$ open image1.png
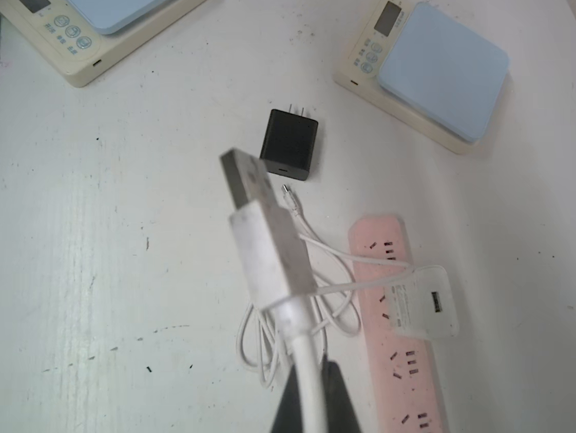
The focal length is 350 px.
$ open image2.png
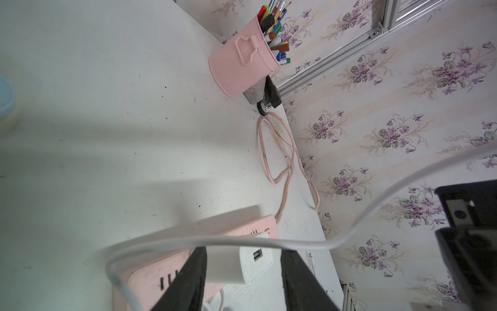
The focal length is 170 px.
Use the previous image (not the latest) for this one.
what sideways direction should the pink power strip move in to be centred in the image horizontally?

Left

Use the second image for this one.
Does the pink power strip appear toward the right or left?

Left

